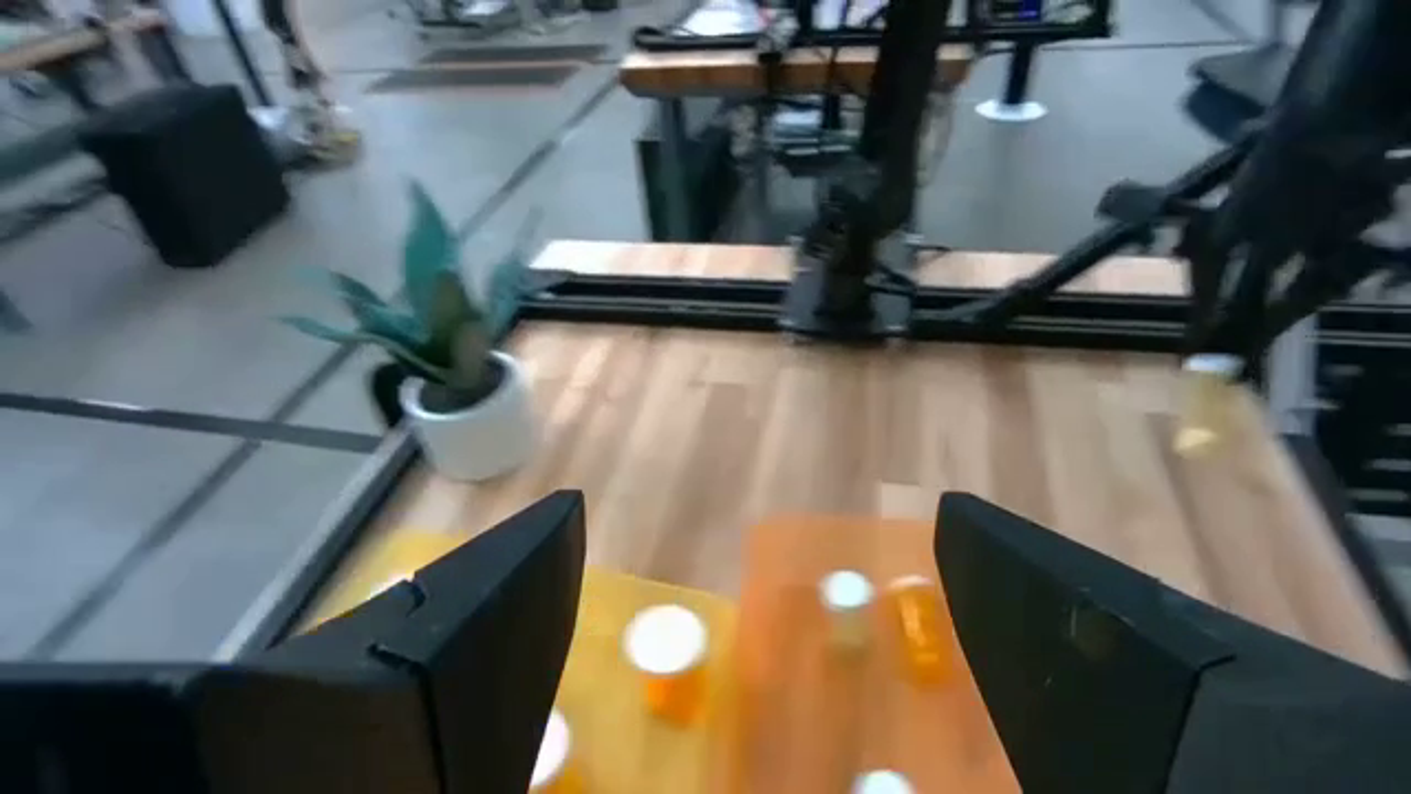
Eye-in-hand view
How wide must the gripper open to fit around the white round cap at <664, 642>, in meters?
0.050 m

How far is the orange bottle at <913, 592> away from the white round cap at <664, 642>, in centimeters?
18.3 cm

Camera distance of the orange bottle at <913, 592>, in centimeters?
49.2 cm

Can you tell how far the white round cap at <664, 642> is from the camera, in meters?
0.418 m

